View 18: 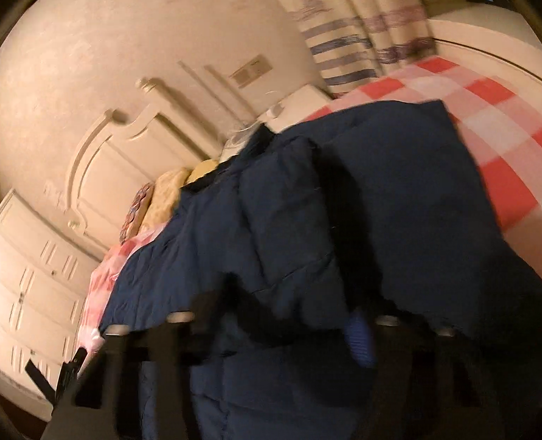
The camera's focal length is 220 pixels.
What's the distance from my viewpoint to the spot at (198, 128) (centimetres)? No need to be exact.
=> 94 centimetres
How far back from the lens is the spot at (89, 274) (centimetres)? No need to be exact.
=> 157 centimetres
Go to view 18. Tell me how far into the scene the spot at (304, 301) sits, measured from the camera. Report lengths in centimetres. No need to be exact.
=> 9 centimetres
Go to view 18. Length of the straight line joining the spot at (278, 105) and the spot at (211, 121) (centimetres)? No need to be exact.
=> 36 centimetres
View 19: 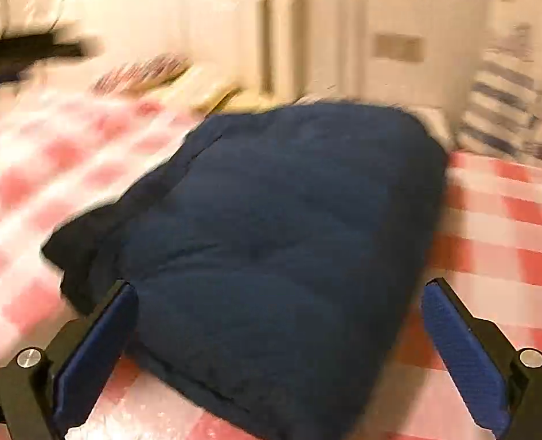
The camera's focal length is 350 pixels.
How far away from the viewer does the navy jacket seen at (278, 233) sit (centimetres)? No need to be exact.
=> 20 centimetres
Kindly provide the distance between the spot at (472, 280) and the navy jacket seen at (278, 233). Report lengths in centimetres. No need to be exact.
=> 21 centimetres
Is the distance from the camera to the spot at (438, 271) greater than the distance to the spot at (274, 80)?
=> No
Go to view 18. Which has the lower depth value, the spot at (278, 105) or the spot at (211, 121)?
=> The spot at (278, 105)
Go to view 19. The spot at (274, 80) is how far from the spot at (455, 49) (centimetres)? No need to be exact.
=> 66 centimetres
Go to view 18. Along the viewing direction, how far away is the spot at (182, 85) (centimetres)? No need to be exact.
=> 81 centimetres
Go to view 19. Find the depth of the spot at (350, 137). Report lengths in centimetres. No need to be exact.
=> 29 centimetres
